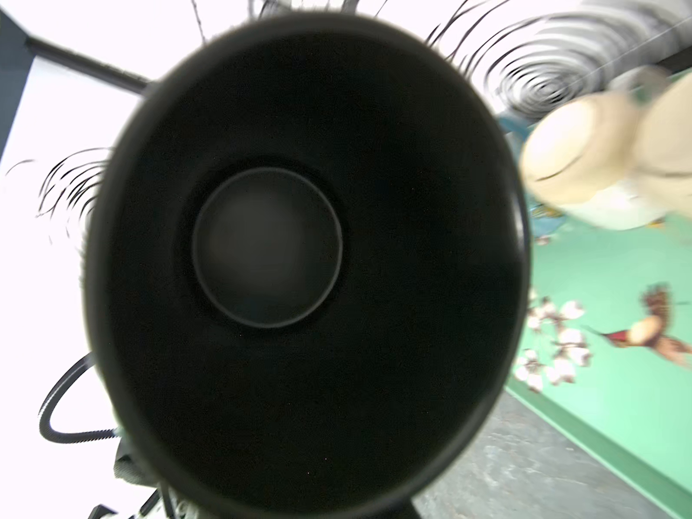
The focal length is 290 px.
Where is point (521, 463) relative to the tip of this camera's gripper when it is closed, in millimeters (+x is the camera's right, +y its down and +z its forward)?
(189, 149, 224)

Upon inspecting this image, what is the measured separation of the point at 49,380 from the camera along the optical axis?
2.018 feet

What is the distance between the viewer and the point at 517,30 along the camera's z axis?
0.349 m

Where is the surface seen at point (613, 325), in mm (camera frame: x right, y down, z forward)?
(235, 55, 275)

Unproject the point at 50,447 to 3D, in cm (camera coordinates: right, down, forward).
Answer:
(-68.2, 40.4, 61.7)

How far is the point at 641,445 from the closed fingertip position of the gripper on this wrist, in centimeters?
28.3

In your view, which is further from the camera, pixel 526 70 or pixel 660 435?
pixel 526 70

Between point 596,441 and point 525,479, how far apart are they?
9.0 cm

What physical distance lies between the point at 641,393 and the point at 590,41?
33.3cm

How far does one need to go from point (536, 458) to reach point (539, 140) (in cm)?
29.1

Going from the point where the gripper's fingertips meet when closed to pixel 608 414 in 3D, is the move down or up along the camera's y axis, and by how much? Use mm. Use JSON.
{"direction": "down", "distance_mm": 72}

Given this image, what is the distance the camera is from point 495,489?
13.32 inches

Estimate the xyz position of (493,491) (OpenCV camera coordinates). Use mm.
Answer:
(164, 244, 340)

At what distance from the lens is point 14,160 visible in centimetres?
59.4

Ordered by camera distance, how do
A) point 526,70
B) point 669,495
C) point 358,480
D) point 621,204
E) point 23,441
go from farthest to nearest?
point 23,441, point 526,70, point 621,204, point 669,495, point 358,480

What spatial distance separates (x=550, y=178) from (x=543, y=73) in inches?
8.57

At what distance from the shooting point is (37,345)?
0.609 metres

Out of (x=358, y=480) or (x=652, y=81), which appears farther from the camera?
(x=652, y=81)

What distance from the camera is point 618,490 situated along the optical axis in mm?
246

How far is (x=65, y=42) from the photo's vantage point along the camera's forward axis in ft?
1.999

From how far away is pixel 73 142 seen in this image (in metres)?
0.624

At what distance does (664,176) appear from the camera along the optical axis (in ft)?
0.614

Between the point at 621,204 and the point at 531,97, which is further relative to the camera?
the point at 531,97

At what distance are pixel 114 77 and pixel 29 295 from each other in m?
0.506

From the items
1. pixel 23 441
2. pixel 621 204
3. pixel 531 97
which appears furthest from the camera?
pixel 23 441

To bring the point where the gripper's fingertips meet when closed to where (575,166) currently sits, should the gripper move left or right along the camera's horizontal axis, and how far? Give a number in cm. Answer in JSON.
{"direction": "right", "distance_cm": 18.8}

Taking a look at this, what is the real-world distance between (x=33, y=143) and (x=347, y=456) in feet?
3.064
